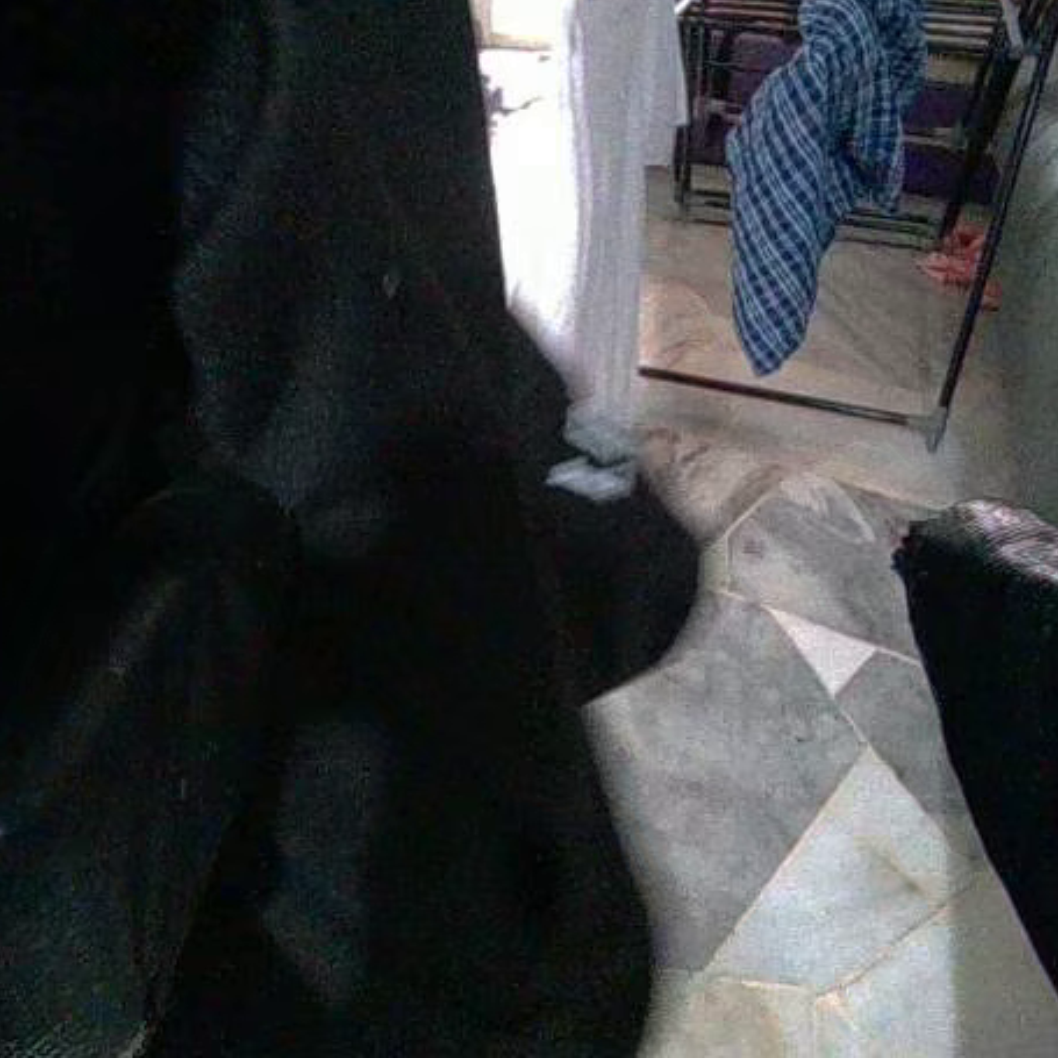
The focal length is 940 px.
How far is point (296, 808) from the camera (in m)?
0.098
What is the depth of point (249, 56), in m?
0.079
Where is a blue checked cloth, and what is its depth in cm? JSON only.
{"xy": [815, 140], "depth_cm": 84.3}
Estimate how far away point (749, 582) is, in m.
1.164
